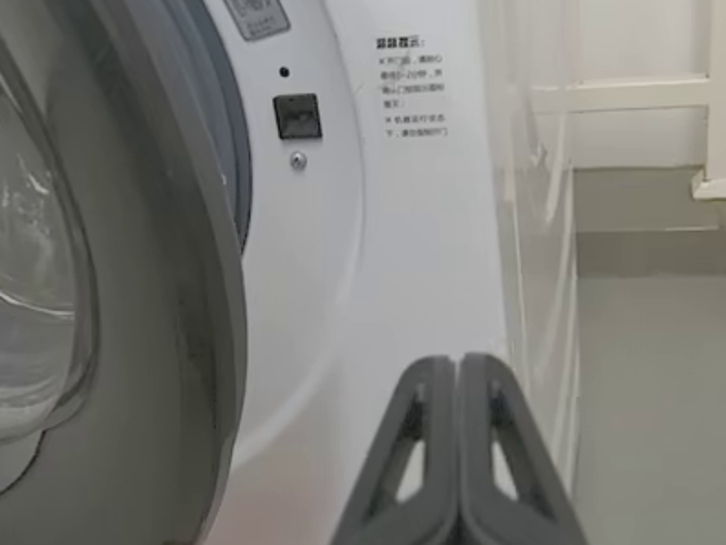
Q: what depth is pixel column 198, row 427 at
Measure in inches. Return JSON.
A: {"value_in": 13.7}
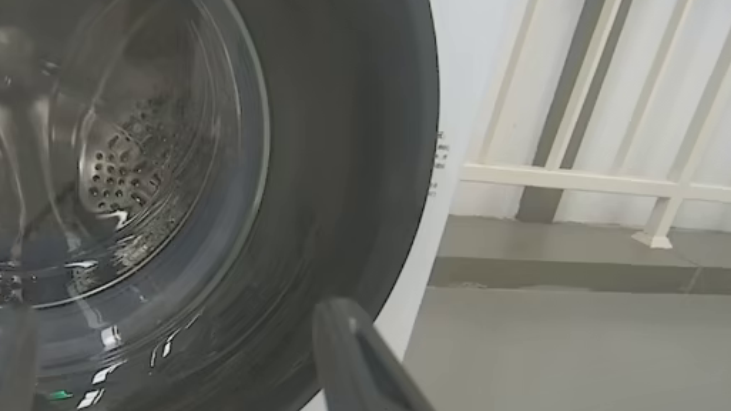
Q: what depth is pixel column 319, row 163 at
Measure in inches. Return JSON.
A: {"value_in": 17.3}
